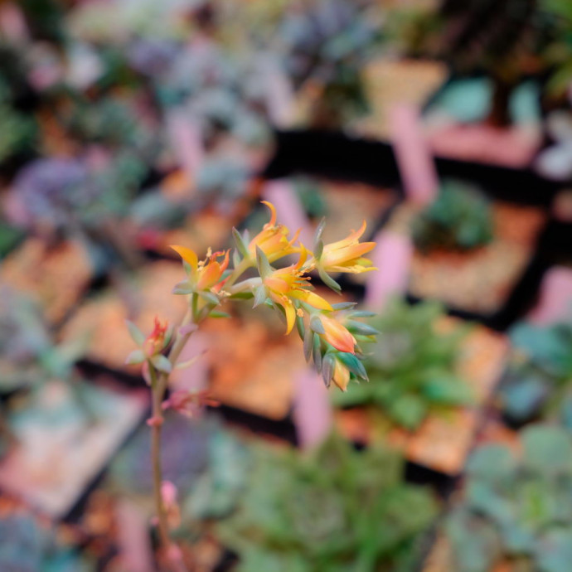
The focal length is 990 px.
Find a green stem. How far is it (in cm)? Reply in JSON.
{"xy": [157, 459], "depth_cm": 30.7}
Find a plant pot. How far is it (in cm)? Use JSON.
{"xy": [478, 265], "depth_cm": 55.3}
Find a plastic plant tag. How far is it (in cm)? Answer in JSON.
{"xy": [413, 155], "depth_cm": 56.8}
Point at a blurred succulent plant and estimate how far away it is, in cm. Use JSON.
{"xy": [75, 191], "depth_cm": 53.3}
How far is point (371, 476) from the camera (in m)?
0.430
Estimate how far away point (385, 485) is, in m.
0.430
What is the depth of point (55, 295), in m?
0.592
